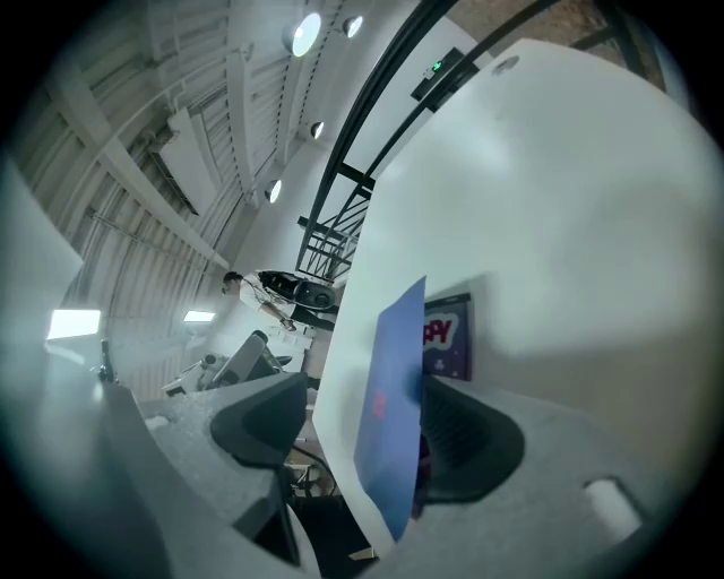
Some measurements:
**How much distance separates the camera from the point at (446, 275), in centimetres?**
16.3 cm

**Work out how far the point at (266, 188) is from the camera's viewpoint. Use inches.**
115.9 in

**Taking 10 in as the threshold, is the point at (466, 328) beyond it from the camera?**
no

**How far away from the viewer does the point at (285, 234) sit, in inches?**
176.0 in

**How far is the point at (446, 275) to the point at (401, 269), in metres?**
0.090 m

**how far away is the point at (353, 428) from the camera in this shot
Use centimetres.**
21.9 cm

